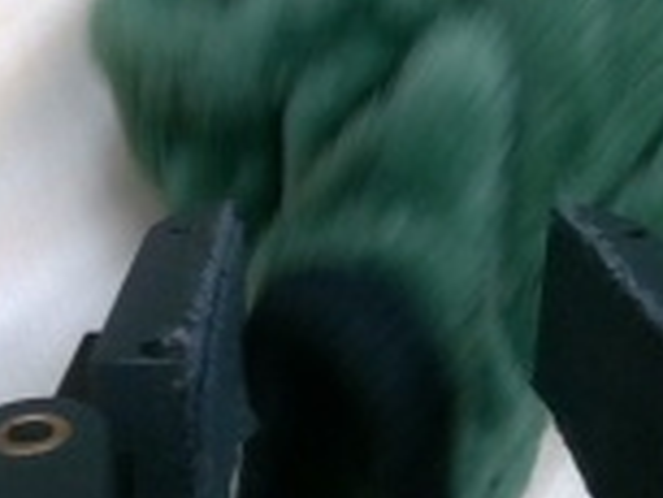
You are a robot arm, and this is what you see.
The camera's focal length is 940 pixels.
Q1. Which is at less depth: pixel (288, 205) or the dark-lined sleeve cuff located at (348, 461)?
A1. dark-lined sleeve cuff located at (348, 461)

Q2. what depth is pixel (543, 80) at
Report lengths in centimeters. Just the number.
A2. 14.1

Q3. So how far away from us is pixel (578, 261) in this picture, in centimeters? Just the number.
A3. 9.5

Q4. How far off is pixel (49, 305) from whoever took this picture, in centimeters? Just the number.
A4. 15.9

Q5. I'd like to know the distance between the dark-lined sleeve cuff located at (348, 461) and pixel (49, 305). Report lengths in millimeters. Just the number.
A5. 78

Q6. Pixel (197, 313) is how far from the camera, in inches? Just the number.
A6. 3.2

